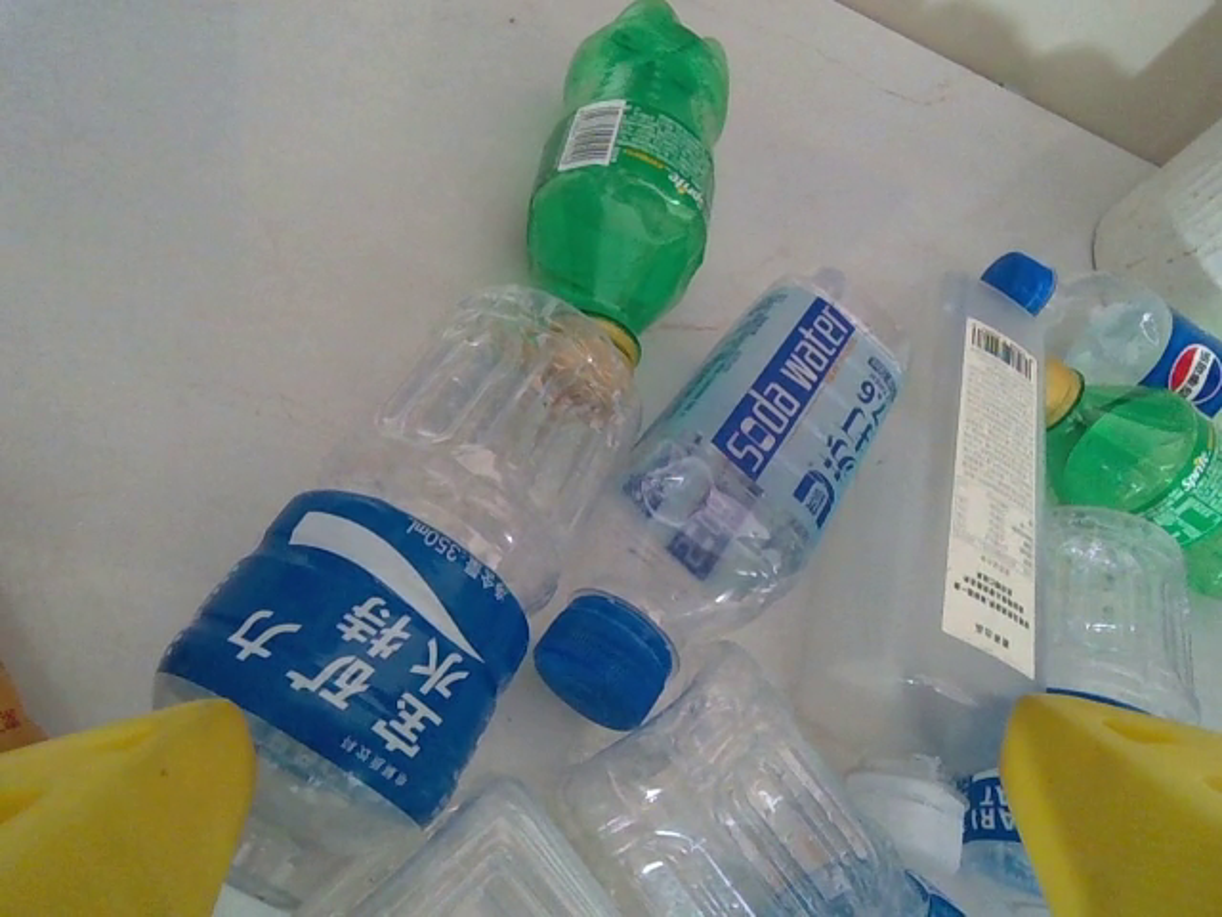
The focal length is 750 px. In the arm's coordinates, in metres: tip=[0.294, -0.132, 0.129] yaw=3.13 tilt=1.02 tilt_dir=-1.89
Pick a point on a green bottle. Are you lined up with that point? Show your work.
Green bottle: pixel (617, 228)
Going straight down, the gripper lands at: (483, 782)
Gap right in the image ~ 0.029 m
Gap up in the image ~ 0.154 m
Image right, in the arm's axes = (cos(yaw), sin(yaw)) = (cos(3.13), sin(3.13)) = (-1.000, 0.012)
Image up, in the arm's axes = (-sin(yaw), cos(yaw)) = (-0.012, -1.000)
Move = gap right * image right + gap up * image up = 0.029 * (-1.000, 0.012) + 0.154 * (-0.012, -1.000) = (-0.031, -0.154) m
Target = tip + move = (0.294, -0.132) + (-0.031, -0.154) = (0.263, -0.286) m
Length of the move = sqrt((-0.031)**2 + (-0.154)**2) = 0.157 m
Lined up (within 0.02 m)? 0.157 >= 0.02, so no
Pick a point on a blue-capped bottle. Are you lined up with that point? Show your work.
Blue-capped bottle: pixel (367, 635)
Going straight down, the gripper lands at: (483, 782)
Gap right in the image ~ -0.026 m
Gap up in the image ~ 0.023 m
Image right, in the arm's axes = (cos(yaw), sin(yaw)) = (cos(3.13), sin(3.13)) = (-1.000, 0.012)
Image up, in the arm's axes = (-sin(yaw), cos(yaw)) = (-0.012, -1.000)
Move = gap right * image right + gap up * image up = -0.026 * (-1.000, 0.012) + 0.023 * (-0.012, -1.000) = (0.026, -0.023) m
Target = tip + move = (0.294, -0.132) + (0.026, -0.023) = (0.320, -0.155) m
Length of the move = sqrt(0.026**2 + (-0.023)**2) = 0.035 m
Lined up (within 0.02 m)? 0.035 >= 0.02, so no
